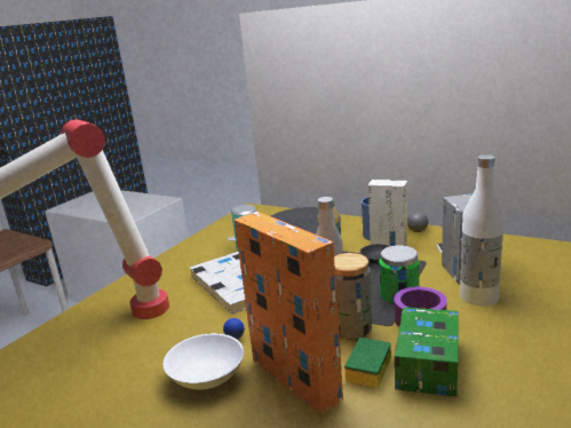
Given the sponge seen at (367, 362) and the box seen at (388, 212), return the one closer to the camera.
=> sponge
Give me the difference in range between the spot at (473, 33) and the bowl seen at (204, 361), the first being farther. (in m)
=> 0.38
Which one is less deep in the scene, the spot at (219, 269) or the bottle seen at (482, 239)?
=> bottle seen at (482, 239)
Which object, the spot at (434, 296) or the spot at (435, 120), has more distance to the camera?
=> spot at (435, 120)
